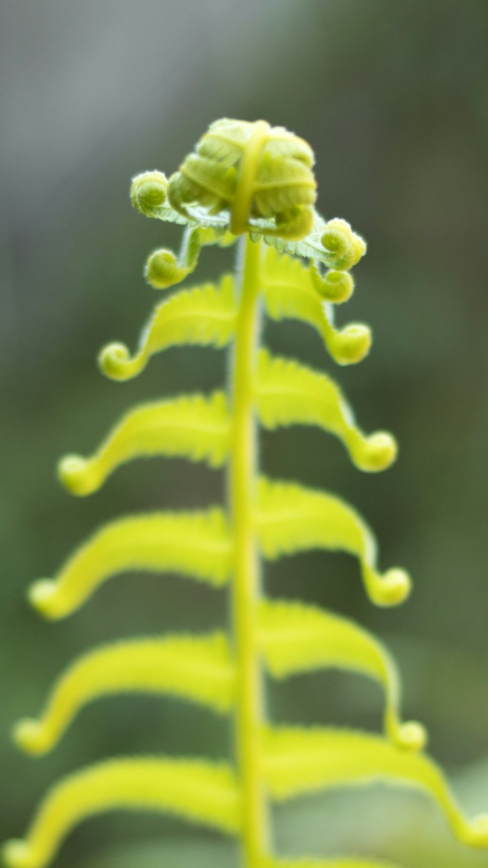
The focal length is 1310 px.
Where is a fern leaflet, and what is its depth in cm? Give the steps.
Location: (135, 674)
Endpoints: (17, 723), (229, 653)
Size in the image = √((229 - 17)² + (723 - 653)²) = 223 px
Real size ≈ 3.2 cm
Distance = focal length · real size / size in the image = 1310 · 3.2 / 223 = 18.8 cm
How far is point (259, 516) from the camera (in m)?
0.174
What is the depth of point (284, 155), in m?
0.142
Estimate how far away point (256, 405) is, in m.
0.167
